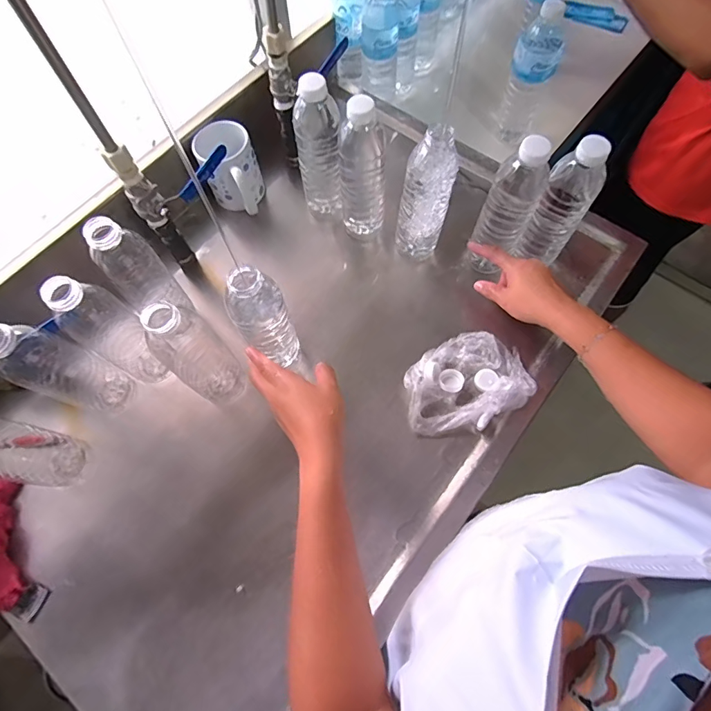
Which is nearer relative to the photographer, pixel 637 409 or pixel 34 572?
pixel 637 409

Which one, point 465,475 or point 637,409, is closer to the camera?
point 637,409

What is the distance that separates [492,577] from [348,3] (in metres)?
0.88

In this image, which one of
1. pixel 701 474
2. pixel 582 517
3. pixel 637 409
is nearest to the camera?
pixel 582 517

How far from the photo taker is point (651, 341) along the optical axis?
5.754 ft

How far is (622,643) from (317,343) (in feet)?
1.49

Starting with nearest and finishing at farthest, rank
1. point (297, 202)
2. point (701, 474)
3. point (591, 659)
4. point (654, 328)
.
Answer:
1. point (591, 659)
2. point (701, 474)
3. point (297, 202)
4. point (654, 328)

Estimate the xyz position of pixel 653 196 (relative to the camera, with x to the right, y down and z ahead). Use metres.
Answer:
(0.575, -0.308, 0.818)

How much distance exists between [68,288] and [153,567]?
1.041ft

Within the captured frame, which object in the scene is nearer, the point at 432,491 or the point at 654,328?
the point at 432,491

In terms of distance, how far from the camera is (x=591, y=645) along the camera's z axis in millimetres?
221

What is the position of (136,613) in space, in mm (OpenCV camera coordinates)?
(-242, 285, 468)

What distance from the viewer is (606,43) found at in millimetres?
868

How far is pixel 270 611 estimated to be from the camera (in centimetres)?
48.2

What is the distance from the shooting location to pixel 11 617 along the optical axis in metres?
0.48

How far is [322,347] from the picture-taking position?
1.942 feet

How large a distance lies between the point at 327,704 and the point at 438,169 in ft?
1.68

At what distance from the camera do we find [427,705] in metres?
0.25

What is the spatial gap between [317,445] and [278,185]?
52.5 centimetres

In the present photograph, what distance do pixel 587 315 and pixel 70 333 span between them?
1.825ft

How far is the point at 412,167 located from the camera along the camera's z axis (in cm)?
49.3

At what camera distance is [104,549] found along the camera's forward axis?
0.49 meters

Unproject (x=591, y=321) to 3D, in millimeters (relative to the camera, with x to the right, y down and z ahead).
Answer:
(268, -39, 480)
